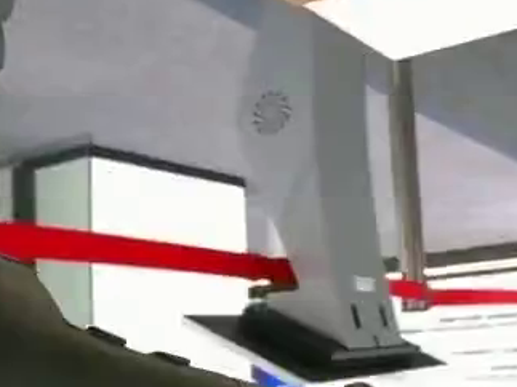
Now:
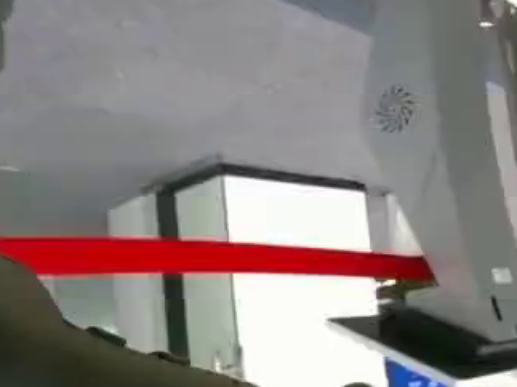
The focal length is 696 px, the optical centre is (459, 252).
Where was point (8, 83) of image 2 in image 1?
out of view
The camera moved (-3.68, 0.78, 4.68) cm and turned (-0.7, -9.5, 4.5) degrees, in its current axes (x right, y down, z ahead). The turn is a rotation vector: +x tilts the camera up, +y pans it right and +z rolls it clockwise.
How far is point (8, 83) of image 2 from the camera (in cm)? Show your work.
Same point in image 1: out of view, so can't triangulate
Estimated depth: about 206.4 cm
